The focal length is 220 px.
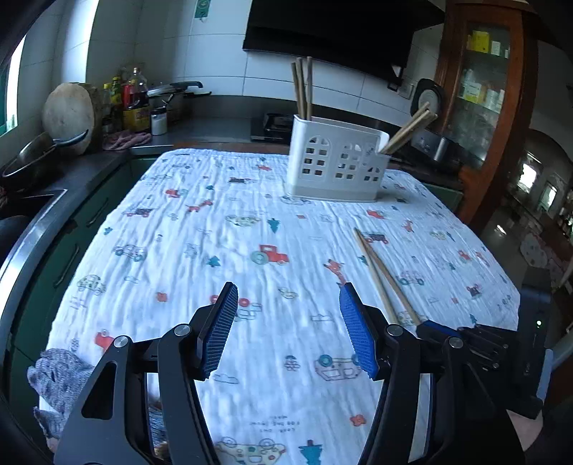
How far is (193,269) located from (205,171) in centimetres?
28.3

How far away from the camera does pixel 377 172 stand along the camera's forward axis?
398 millimetres

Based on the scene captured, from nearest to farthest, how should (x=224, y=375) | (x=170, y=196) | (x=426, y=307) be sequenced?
(x=224, y=375) → (x=426, y=307) → (x=170, y=196)

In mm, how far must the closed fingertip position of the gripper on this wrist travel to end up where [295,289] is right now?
111

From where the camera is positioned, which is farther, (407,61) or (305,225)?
(407,61)

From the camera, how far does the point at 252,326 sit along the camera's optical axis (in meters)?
0.193

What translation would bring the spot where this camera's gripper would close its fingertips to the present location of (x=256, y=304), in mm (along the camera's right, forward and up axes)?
(-33, 83, -39)

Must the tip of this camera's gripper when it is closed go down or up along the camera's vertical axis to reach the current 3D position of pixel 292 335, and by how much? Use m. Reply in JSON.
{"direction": "down", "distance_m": 0.063}

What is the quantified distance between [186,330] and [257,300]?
0.494 feet

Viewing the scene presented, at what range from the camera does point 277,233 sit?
0.309 metres

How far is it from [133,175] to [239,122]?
0.533 meters

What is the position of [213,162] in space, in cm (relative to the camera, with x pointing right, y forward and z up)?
(-17.7, 48.0, 16.1)

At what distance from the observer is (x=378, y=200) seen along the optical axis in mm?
451

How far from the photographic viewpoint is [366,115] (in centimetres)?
114.3

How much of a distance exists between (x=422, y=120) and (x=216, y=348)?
409 millimetres

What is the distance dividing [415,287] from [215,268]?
0.260 meters

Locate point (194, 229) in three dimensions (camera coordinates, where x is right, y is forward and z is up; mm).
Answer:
(-131, 288, 2)

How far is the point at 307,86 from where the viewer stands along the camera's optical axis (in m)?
0.283

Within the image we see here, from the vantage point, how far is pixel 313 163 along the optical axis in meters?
0.366

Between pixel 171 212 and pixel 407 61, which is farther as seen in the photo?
pixel 407 61

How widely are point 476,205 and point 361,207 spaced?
980mm

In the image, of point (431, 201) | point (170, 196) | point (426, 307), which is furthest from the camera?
point (431, 201)

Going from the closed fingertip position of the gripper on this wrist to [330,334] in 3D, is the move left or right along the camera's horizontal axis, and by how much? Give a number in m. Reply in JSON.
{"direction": "right", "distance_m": 0.041}

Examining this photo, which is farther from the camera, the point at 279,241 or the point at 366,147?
the point at 366,147

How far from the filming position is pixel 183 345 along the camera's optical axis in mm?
66

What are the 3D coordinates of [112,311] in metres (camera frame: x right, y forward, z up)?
(-0.183, 0.162, -0.082)

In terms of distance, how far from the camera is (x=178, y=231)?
27.7 cm
